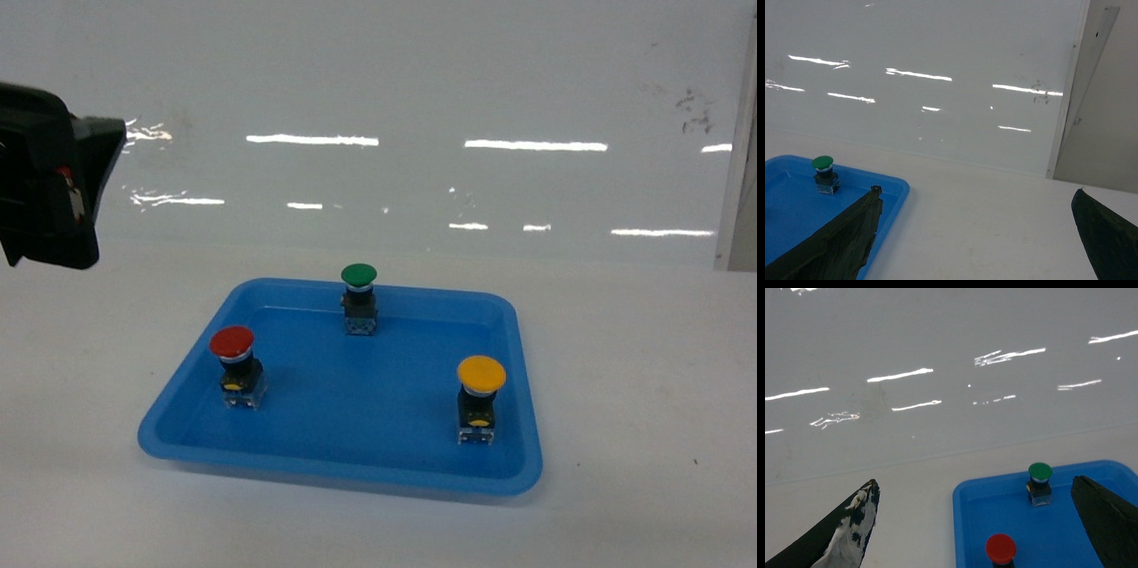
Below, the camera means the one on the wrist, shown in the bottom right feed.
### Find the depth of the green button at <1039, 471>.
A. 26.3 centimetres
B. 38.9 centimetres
B

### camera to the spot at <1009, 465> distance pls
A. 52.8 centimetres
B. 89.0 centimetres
A

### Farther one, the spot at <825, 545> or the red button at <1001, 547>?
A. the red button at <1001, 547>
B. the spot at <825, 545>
A

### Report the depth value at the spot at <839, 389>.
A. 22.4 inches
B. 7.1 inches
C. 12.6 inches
A

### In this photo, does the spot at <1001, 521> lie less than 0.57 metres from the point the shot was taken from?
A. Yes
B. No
A

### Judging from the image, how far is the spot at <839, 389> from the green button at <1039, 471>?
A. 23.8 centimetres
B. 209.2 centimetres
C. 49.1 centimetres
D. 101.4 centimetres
C

